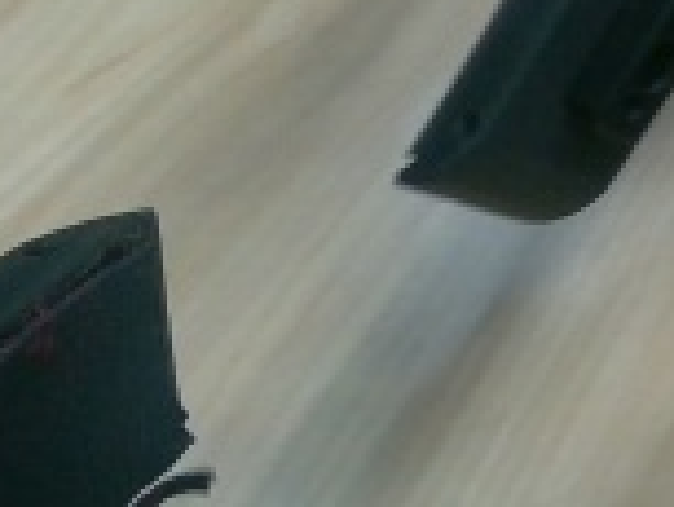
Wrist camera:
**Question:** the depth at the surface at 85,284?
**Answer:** About 3.2 in

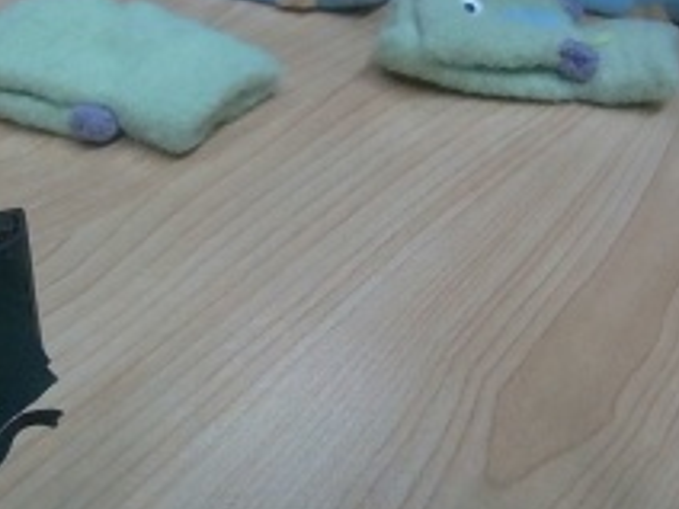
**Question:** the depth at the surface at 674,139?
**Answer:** About 9.7 in

